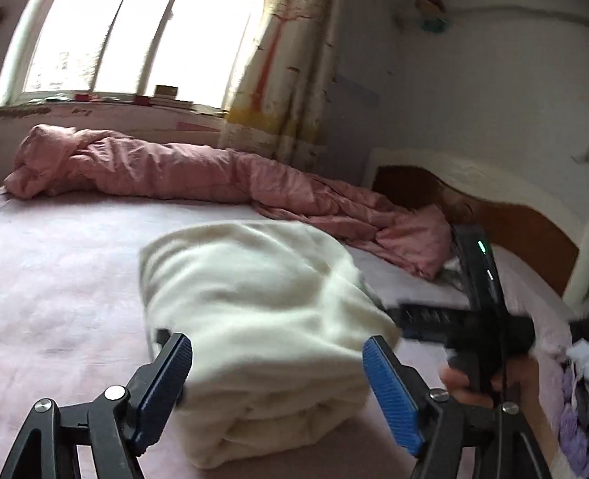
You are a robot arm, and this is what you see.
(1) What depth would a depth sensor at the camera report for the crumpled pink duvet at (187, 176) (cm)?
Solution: 93 cm.
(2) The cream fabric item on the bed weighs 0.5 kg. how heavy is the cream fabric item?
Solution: It weighs 0.5 kg.
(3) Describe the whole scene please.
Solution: A cream piece of fabric stands bunched up on a pale bed, with black gripper fingers on either side of it at the front. A crumpled pink cover lies across the back of the bed, near a bright window with a patterned curtain. On the right, a hand holds a black device next to the fabric, and there's a dark wooden headboard behind.
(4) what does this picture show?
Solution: A bunched cream cloth on a bed, with black gripper fingers in front and a hand holding a black device at the right.
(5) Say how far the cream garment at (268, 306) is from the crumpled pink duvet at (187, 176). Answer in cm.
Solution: 86 cm.
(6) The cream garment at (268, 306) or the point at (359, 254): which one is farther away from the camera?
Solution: The point at (359, 254).
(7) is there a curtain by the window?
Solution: Yes, a patterned one.
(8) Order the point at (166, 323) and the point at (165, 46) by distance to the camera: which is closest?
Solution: The point at (166, 323).
